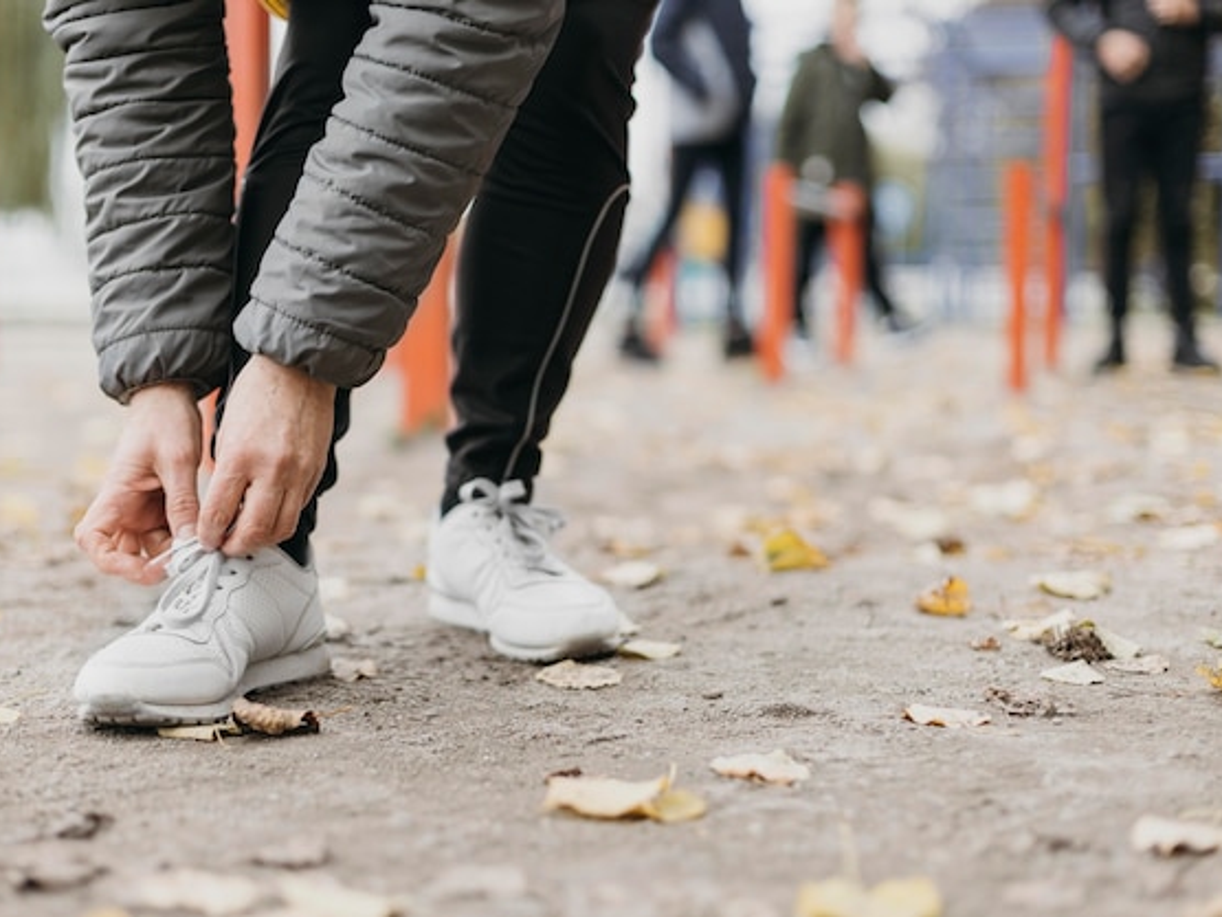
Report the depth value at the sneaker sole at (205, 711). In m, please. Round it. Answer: 2.03 m or so.
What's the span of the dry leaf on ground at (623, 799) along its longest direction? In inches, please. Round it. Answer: It comes to about 5 in.
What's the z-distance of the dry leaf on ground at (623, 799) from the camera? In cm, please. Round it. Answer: It's about 180 cm away.
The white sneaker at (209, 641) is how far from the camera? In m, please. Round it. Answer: Maybe 2.05 m.
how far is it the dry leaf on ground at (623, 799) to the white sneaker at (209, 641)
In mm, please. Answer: I get 453 mm.
